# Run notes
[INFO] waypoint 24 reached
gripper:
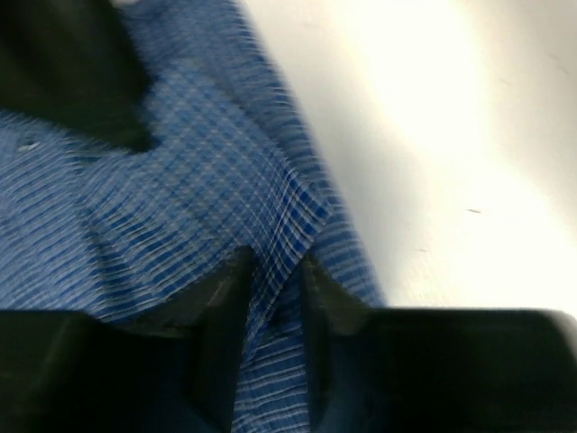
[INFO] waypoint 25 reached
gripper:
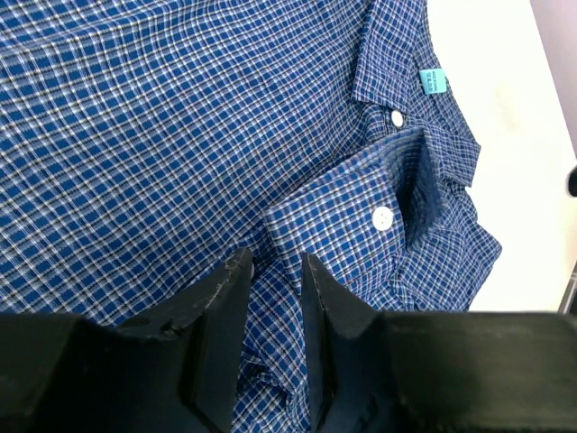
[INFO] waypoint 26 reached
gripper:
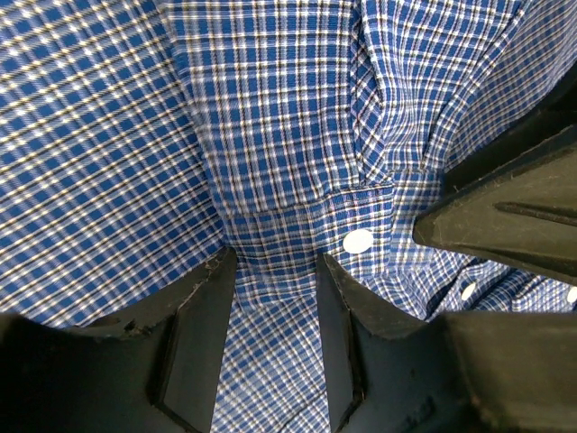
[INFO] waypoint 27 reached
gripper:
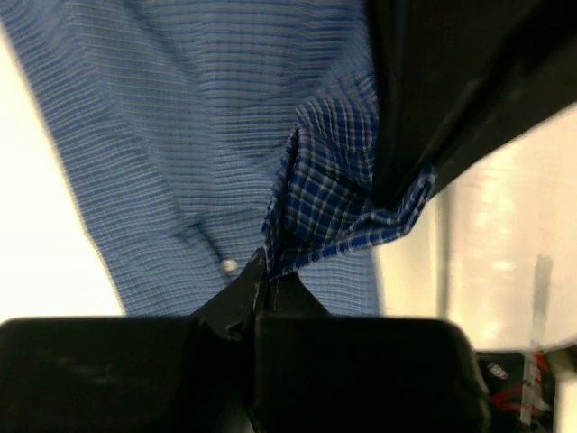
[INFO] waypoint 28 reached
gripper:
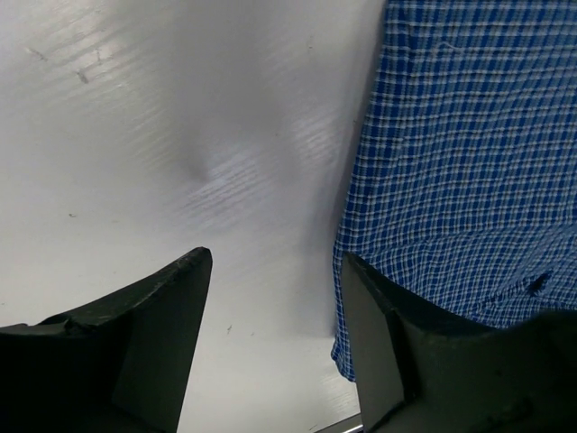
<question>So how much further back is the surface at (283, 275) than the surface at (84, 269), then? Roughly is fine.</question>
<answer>3cm</answer>
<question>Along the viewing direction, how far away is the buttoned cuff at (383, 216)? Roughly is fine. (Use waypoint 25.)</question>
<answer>19cm</answer>
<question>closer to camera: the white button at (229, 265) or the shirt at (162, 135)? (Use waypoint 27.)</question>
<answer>The shirt</answer>
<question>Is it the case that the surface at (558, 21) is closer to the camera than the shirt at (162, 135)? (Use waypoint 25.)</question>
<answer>No</answer>
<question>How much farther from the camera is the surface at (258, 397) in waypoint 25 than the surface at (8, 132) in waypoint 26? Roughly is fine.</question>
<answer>7cm</answer>
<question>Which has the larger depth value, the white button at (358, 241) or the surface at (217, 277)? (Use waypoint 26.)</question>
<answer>The white button at (358, 241)</answer>
